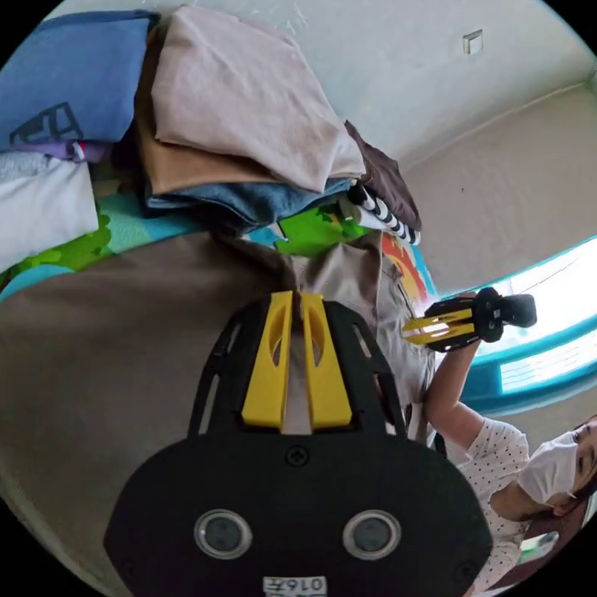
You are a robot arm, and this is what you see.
depth of point (390,176):
59.4 centimeters
Euclidean distance point (258,215) to point (390,176):
60.2 centimeters
point (238,402) distance from point (435,128):
161.9 centimeters
